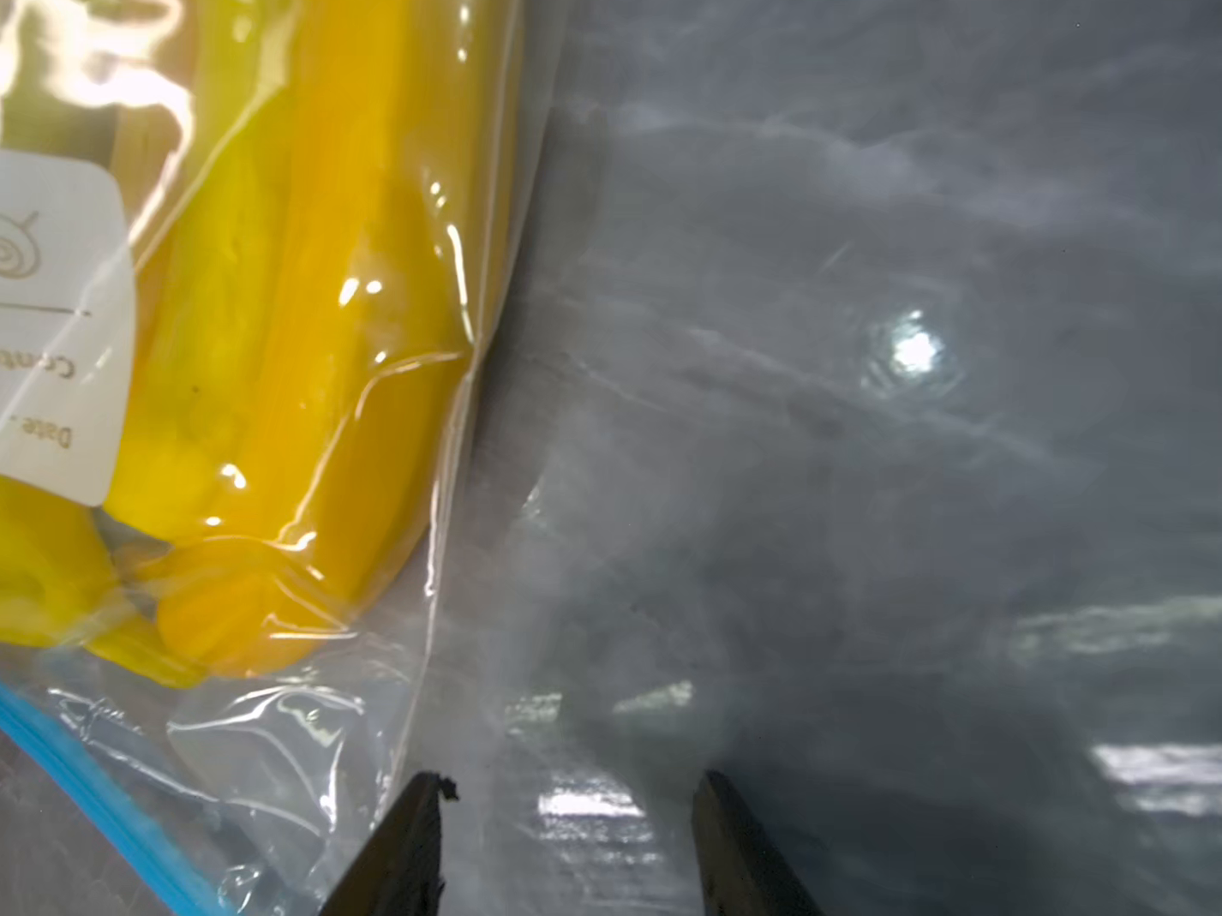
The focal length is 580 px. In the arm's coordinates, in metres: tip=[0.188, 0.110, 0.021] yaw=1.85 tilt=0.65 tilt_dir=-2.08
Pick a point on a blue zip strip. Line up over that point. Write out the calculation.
Blue zip strip: pixel (86, 793)
Where the gripper would land: (608, 765)
Error right in the picture ≈ -0.195 m
Error up in the picture ≈ -0.054 m
Picture right, in the arm's axes = (cos(yaw), sin(yaw)) = (cos(1.85), sin(1.85)) = (-0.276, 0.961)
Picture up, in the arm's axes = (-sin(yaw), cos(yaw)) = (-0.961, -0.276)
Move = error right · picture right + error up · picture up = -0.195 · (-0.276, 0.961) + (-0.054) · (-0.961, -0.276) = (0.106, -0.172) m
Target = tip + move = (0.188, 0.110) + (0.106, -0.172) = (0.294, -0.062) m
Length of the move = √(0.106² + (-0.172)²) = 0.202 m
Lined up before the move (within 0.02 m)? 0.202 ≥ 0.02, so no
